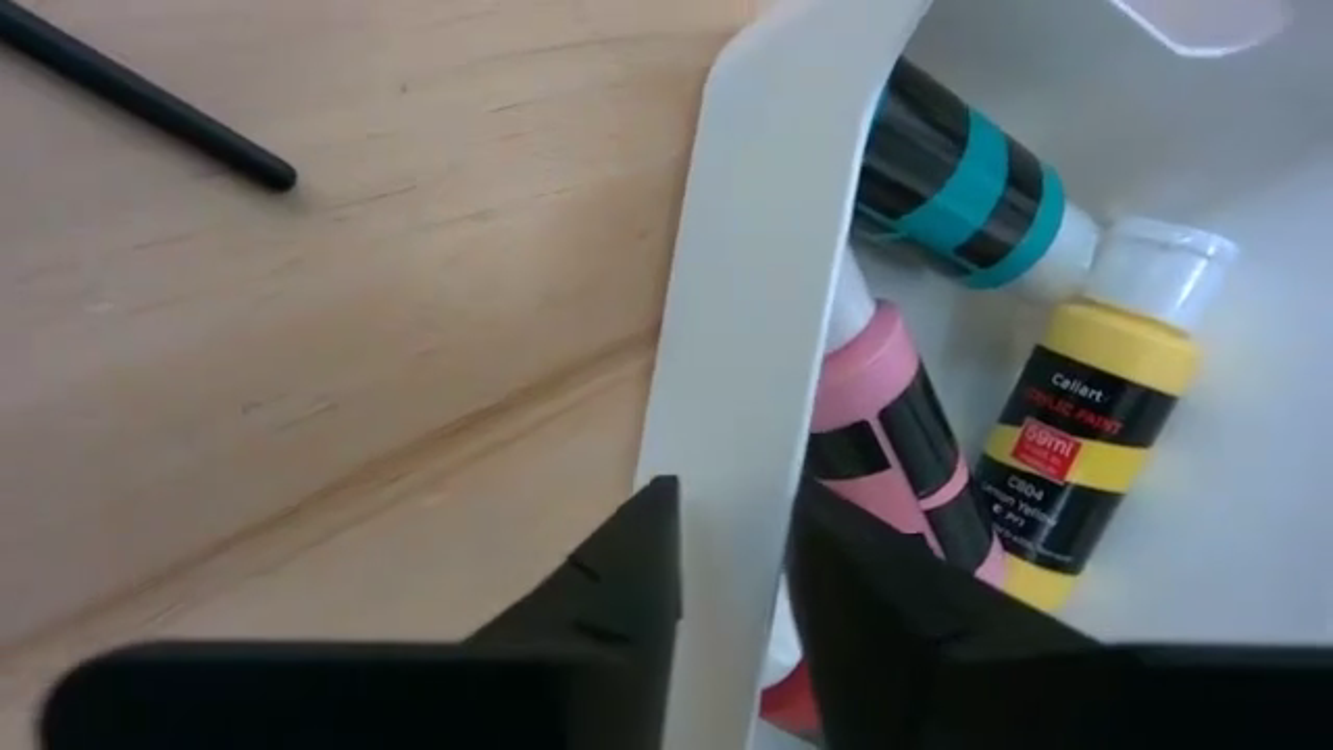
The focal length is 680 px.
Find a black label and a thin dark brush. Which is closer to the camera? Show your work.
Black label: at (1079, 426), depth ≈ 16.0 cm
Thin dark brush: at (142, 94), depth ≈ 9.8 cm
Comparison: 9.8 < 16.0
Answer: thin dark brush
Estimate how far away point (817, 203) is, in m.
0.10
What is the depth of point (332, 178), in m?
0.11
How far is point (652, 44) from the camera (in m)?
0.14
